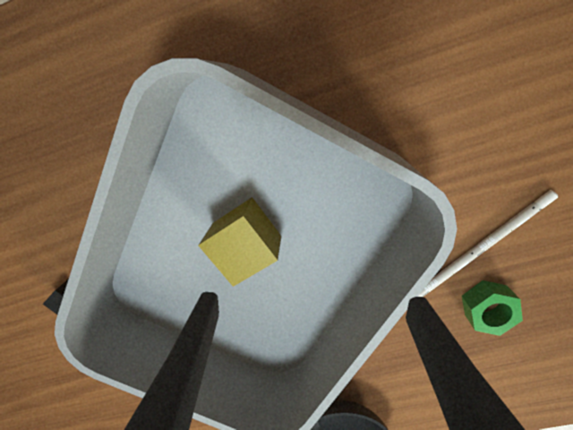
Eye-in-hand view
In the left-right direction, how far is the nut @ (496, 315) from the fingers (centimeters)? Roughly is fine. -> Right by 17 cm.
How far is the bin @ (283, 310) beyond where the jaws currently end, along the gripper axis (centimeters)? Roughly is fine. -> About 15 cm.
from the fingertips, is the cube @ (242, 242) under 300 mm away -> Yes.
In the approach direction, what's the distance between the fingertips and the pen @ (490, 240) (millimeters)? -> About 142 mm.
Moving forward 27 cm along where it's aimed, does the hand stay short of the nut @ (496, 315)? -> No.
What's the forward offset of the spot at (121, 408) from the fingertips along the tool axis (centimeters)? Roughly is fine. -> About 15 cm.
